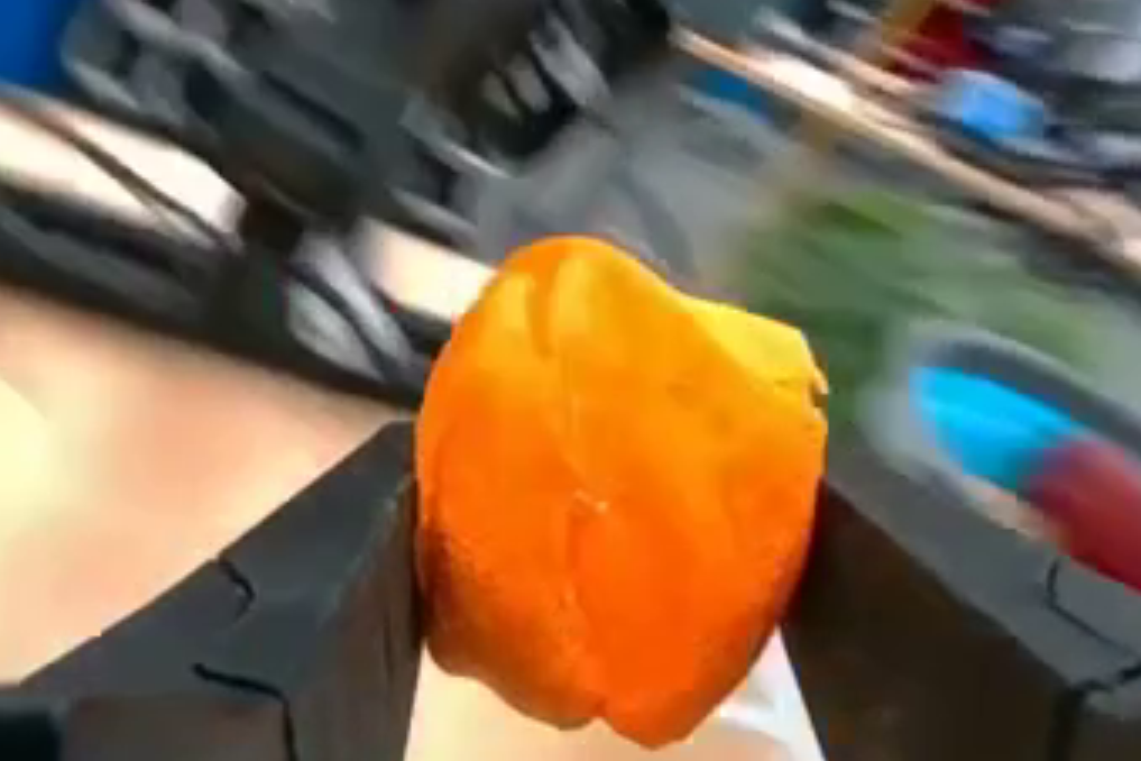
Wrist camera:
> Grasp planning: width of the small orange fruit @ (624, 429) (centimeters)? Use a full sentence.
The width of the small orange fruit @ (624, 429) is 3.3 cm.
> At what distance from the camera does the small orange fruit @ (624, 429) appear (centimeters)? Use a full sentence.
The small orange fruit @ (624, 429) lies at roughly 8.6 cm from the camera.
